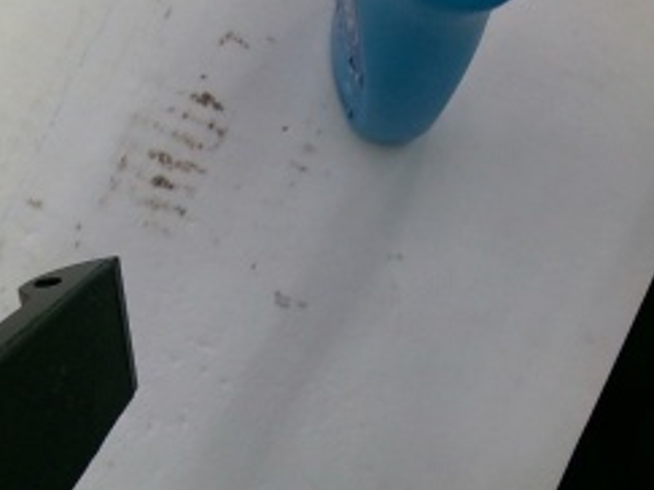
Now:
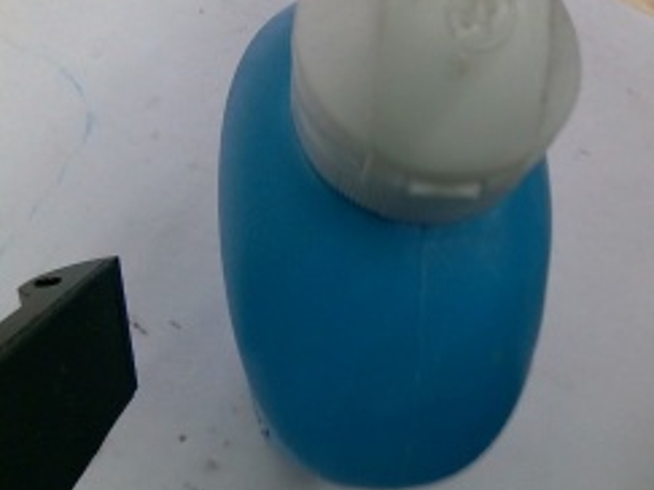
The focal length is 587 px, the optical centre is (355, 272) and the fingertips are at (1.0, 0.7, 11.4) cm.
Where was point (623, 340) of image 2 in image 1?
[652, 50]
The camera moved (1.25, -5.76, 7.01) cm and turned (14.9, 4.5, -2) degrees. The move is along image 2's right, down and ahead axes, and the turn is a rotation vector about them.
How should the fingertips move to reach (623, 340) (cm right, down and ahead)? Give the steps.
Same point in image 1: (652, 50)
Lens distortion: small
Corrected for the turn = (652, 50) rotated by (-14.9, -4.5, 2) degrees = (586, 225)
Parallax in y = 225 - 340 = -115 px
Pixels from centre = 225 - 272 = -47 px
Depth = (focal length · move down - pixels from centre · move ahead) / parallax = (587 · (-5.76) - (-47) · 7.01) / (-115) = (-3381.12 - (-329.47)) / (-115) = -3051.65 / (-115) = 26.5 cm
Right of the camera = (x - centre x) · depth / focal length = (623 - 355) · 26.5 / 587 = 12.1 cm
Down from the camera = (y - centre y) · depth / focal length = (340 - 272) · 26.5 / 587 = 3.1 cm
From the fingertips = (right, down, depth) - fingertips = (12.1, 3.1, 26.5) - (1.0, 0.7, 11.4) = (11.1, 2.4, 15.1) cm
Between the fingers? no
